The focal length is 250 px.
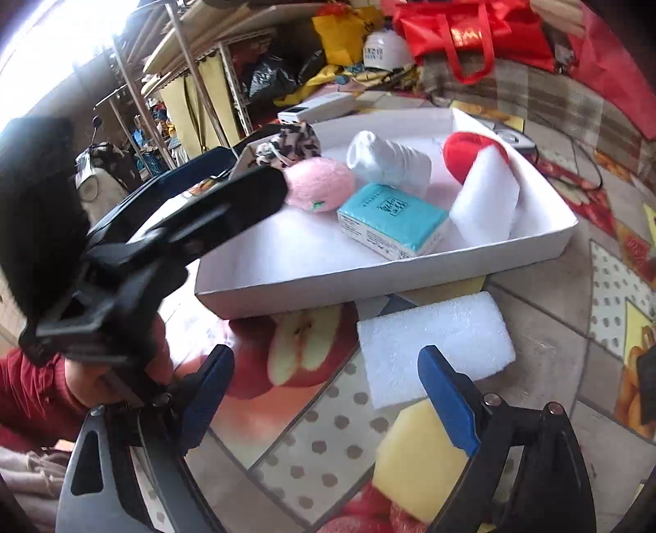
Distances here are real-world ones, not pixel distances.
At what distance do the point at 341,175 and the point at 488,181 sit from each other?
0.391 ft

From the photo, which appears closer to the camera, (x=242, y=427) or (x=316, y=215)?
(x=242, y=427)

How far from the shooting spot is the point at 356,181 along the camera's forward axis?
20.9 centimetres

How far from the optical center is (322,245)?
211mm

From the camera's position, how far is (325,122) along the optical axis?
0.947 ft

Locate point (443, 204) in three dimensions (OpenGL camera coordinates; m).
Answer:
(0.109, 0.068, -0.209)

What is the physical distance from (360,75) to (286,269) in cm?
79.6

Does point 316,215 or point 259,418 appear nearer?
point 259,418

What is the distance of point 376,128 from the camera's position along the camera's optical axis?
291 millimetres

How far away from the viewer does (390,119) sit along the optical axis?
0.280 metres

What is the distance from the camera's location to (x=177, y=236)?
0.065 m

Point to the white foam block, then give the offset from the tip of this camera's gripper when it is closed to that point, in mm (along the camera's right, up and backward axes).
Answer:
[440,324], offset (64, 10, -2)

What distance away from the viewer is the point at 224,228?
0.235 ft

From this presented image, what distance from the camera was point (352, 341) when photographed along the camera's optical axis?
0.159 metres

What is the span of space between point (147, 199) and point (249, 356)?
0.414ft

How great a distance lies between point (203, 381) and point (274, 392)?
80 millimetres

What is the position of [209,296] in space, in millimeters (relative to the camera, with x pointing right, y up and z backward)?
(-79, -12, -159)

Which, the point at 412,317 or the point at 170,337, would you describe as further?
the point at 170,337
